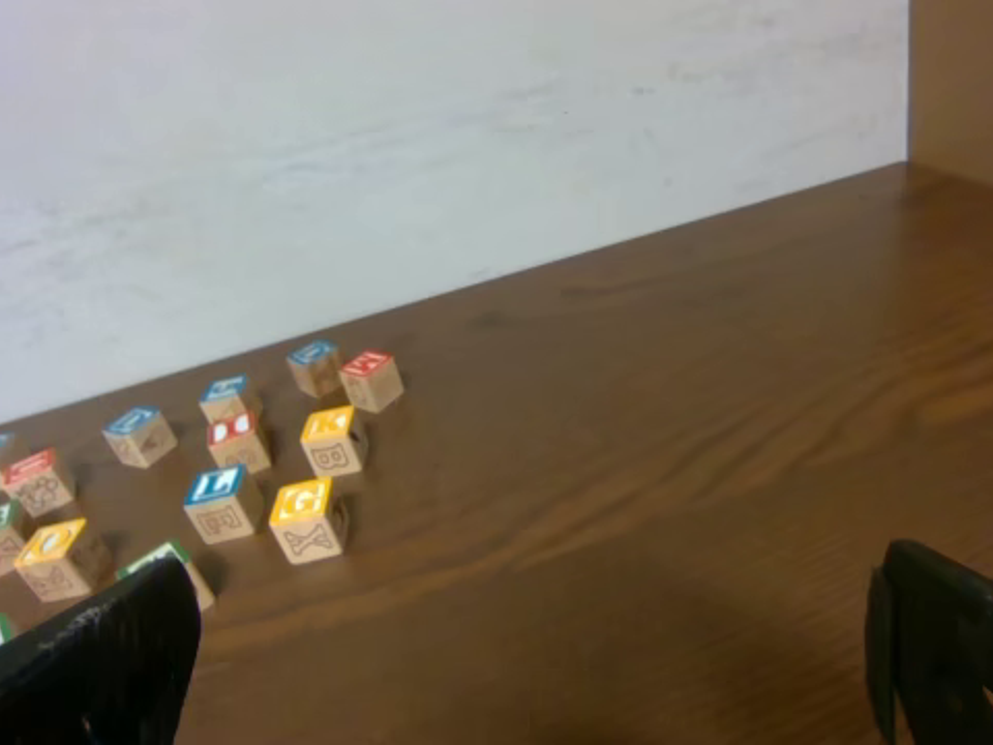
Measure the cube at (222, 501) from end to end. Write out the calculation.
True span ≈ 4.0 cm
Edge pixels: (215, 470), (232, 538)
Apparent span = √((232 - 215)² + (538 - 470)²) = 70 px
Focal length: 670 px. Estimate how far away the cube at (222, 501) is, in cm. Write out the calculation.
Distance = focal length × true span / apparent span = 670 × 4.0 / 70 = 38.3 cm
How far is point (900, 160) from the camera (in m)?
0.68
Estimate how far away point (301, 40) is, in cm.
50.7
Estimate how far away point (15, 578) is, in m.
0.40
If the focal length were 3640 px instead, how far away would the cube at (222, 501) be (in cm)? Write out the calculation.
Distance = focal length × true span / apparent span = 3640 × 4.0 / 70 = 208.0 cm
